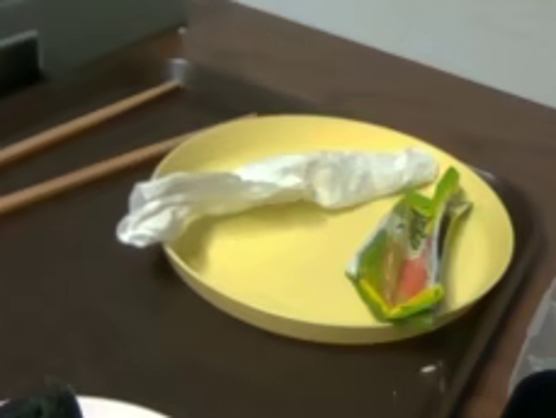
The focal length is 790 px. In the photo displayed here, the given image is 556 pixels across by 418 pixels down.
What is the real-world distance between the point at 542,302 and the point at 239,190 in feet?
0.54

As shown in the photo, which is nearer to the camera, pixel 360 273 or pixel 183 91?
pixel 360 273

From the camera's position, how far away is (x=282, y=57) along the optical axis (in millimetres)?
611

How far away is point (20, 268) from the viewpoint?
383mm

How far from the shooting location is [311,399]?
32.9 cm

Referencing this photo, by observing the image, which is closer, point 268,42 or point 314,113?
point 314,113

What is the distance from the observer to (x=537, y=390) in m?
0.29

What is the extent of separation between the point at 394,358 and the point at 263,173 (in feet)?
0.44

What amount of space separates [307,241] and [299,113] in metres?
0.14

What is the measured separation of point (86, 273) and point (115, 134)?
0.13 metres

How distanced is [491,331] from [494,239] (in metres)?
0.06

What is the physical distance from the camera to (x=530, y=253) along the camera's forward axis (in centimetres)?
41.7

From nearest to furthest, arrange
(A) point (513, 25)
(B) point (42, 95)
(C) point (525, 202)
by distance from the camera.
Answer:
(C) point (525, 202) → (B) point (42, 95) → (A) point (513, 25)

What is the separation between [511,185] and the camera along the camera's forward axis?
483 millimetres

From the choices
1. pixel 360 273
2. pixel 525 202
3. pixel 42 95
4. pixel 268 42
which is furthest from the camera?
pixel 268 42

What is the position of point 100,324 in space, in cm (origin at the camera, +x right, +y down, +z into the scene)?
(-7.1, 4.8, 35.7)

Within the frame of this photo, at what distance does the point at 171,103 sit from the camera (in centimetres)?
52.3

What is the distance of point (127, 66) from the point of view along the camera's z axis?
1.821 feet

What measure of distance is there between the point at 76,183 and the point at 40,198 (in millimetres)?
20

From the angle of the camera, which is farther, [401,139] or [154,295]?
[401,139]

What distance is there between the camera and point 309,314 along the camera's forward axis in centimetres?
36.7

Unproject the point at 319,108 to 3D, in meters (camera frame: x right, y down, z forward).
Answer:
(0.029, -0.068, 0.540)

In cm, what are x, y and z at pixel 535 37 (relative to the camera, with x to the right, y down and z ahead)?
(19.6, -13.2, 57.7)
